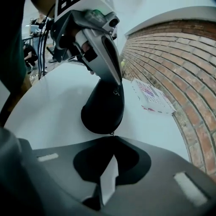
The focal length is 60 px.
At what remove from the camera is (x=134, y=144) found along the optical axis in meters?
0.069

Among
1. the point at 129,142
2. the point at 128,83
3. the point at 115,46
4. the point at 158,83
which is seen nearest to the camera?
the point at 129,142

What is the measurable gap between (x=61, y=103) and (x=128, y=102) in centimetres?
18.4

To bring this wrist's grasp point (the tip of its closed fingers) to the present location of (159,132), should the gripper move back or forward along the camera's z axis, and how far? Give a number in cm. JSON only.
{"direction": "forward", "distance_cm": 4.7}

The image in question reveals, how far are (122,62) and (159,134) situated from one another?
46.78 inches

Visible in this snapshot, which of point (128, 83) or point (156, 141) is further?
point (128, 83)

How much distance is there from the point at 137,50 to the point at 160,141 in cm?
118.2

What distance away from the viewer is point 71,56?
91 mm

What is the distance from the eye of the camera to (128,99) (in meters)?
0.209

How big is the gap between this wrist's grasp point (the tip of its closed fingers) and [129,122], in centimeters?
6.4

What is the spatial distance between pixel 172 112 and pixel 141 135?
297mm

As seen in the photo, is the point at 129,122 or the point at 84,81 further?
the point at 84,81

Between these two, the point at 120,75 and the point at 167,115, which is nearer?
the point at 120,75

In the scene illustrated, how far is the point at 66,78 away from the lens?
0.178 meters

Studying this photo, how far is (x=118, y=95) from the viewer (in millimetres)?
107

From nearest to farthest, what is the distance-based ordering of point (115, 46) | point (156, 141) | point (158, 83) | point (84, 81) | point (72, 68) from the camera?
point (115, 46) → point (156, 141) → point (84, 81) → point (72, 68) → point (158, 83)

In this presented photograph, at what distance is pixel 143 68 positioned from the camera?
56.8 centimetres

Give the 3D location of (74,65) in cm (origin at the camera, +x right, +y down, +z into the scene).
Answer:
(-16.5, -19.8, 25.0)

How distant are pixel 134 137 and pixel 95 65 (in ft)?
0.508

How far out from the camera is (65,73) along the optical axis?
0.191 m

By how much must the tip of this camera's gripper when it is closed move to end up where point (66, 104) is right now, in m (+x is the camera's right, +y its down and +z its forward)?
(-0.095, -0.055, 0.019)

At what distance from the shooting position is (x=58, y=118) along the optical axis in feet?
0.348

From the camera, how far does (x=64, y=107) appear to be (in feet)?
0.400

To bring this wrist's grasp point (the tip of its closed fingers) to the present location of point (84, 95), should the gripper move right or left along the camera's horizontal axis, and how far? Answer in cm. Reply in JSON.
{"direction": "left", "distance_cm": 6.6}

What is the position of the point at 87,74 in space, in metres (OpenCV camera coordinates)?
(-0.083, -0.133, 0.231)

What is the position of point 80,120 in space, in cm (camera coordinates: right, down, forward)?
(-5.3, 2.5, 11.8)

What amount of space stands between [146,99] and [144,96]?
0.017m
